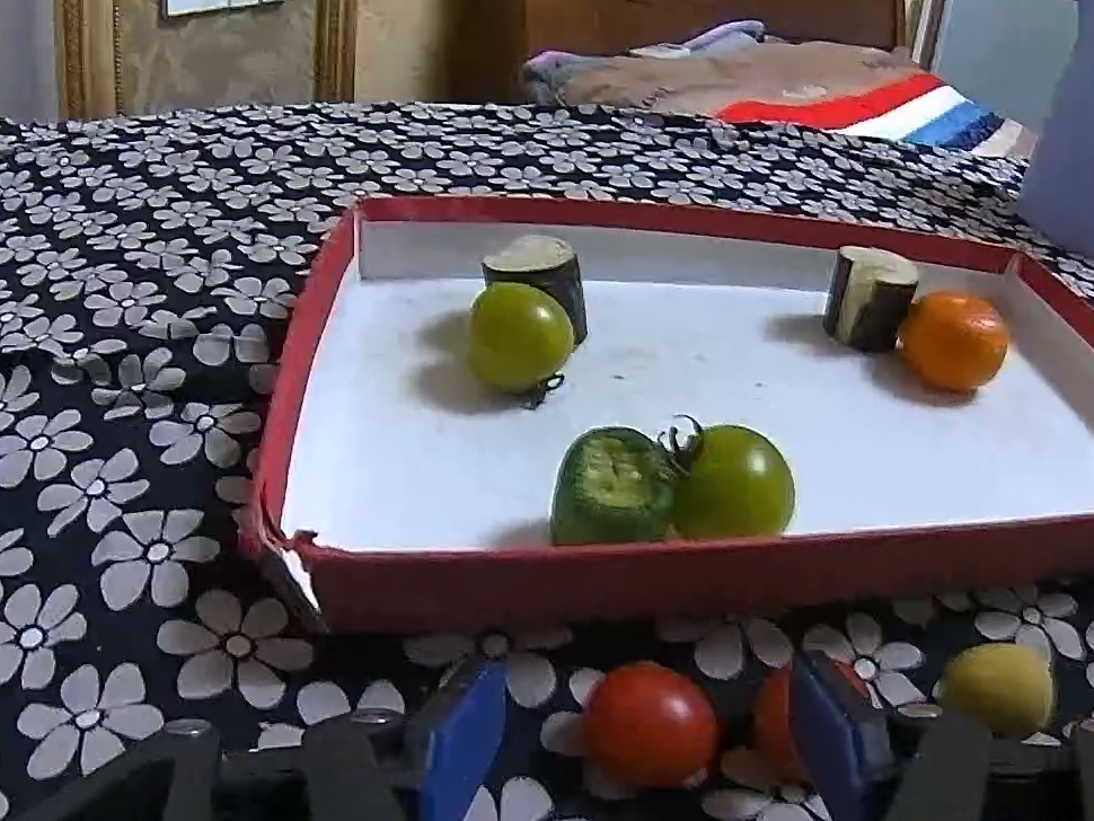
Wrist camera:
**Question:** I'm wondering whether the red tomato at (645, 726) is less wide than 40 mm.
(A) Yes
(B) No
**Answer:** A

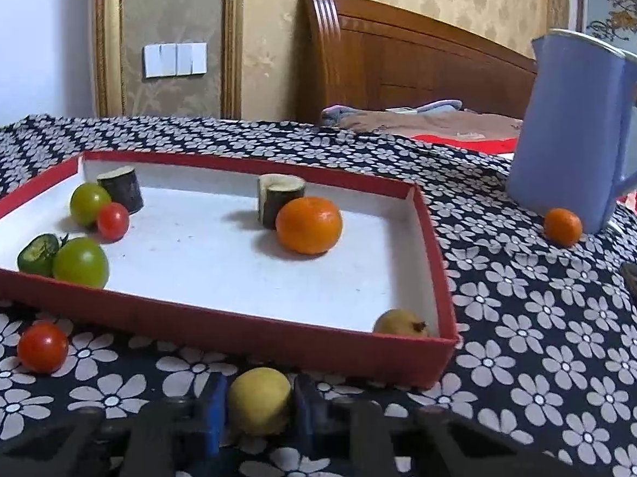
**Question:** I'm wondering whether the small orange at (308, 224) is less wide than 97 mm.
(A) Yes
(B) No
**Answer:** A

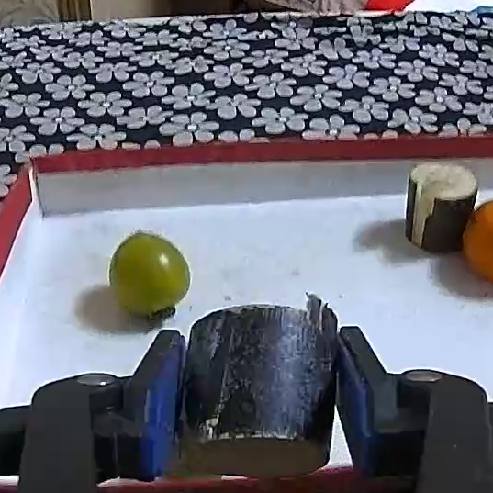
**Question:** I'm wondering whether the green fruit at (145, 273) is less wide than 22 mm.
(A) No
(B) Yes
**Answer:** A

